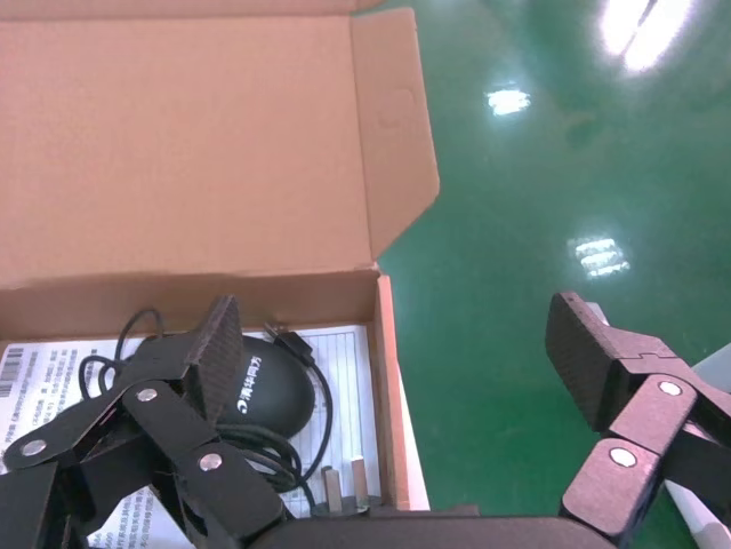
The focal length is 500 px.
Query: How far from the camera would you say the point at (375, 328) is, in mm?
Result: Estimated at 300 millimetres.
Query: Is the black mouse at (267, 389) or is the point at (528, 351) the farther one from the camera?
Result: My answer is the point at (528, 351).
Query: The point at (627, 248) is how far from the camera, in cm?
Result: 112.7 centimetres.
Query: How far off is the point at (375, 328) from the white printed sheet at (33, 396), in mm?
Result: Best guess: 201 millimetres.
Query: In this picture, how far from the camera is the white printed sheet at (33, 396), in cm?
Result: The depth is 28.4 centimetres.
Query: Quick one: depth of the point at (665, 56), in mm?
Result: Roughly 1486 millimetres from the viewpoint.
